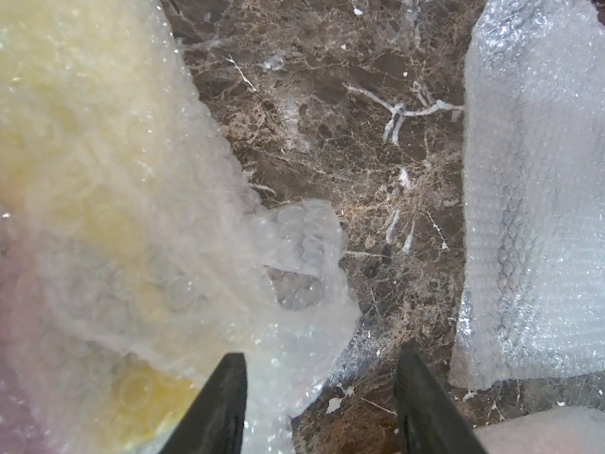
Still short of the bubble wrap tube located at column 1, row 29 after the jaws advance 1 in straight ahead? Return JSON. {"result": true}
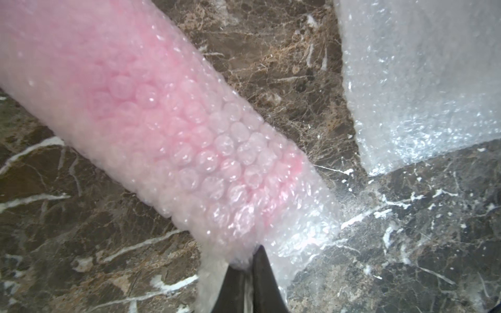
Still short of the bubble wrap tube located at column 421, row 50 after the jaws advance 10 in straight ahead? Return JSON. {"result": false}
